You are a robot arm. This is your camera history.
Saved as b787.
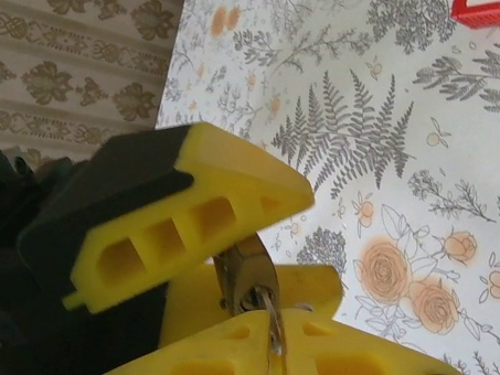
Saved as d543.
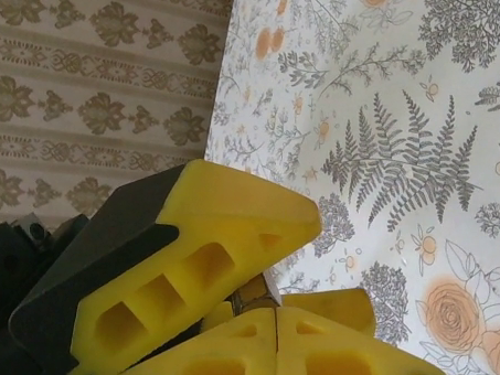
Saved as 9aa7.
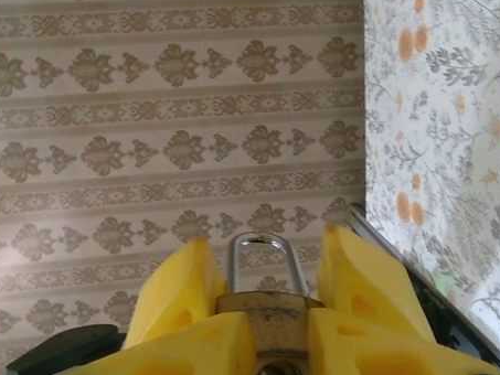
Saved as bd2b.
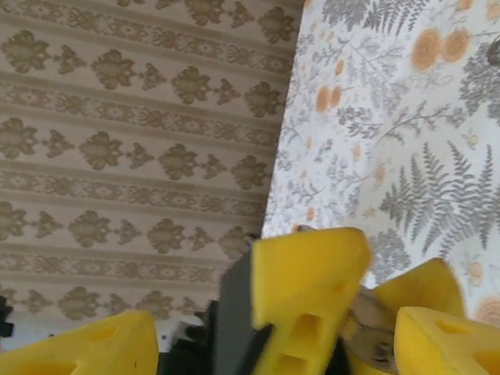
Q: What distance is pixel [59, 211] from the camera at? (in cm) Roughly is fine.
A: 76
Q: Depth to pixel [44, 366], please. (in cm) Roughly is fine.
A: 7
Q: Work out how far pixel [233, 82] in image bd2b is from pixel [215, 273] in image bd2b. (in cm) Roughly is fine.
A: 37
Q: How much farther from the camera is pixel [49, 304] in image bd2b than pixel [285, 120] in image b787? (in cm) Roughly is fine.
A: 40
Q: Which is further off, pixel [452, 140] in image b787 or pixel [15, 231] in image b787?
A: pixel [452, 140] in image b787
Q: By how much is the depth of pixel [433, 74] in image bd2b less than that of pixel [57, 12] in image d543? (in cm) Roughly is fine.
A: 25
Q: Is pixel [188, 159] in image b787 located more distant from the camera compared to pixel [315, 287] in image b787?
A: no
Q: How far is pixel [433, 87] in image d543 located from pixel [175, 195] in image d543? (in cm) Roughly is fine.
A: 23
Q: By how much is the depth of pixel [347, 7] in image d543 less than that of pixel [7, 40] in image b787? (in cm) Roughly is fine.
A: 26
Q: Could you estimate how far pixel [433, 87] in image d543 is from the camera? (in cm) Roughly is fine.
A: 27
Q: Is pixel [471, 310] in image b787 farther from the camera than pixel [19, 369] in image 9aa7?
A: no
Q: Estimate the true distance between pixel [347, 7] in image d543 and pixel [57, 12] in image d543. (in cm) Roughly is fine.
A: 47
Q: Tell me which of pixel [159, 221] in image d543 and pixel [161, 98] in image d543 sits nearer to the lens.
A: pixel [159, 221] in image d543
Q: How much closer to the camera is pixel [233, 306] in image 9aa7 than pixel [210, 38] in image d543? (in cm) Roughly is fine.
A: 62
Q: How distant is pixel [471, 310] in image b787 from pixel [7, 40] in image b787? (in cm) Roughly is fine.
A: 68
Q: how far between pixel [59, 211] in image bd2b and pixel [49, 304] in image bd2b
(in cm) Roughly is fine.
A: 17
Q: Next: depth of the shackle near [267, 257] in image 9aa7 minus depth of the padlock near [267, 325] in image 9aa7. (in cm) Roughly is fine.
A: 70
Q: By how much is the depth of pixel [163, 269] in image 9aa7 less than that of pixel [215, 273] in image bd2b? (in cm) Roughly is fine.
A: 74
